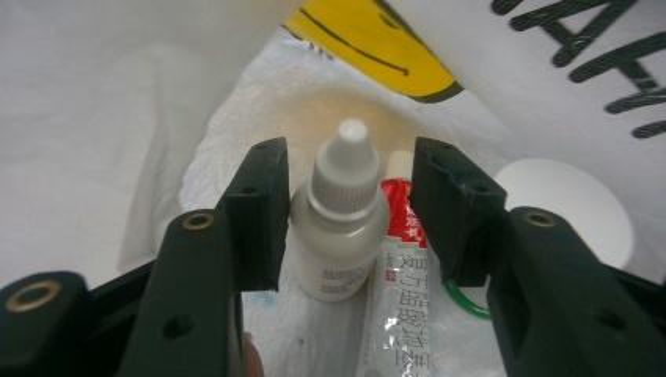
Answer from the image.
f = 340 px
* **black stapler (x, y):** not visible
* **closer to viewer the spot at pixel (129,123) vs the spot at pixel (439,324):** the spot at pixel (439,324)
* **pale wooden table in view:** 0
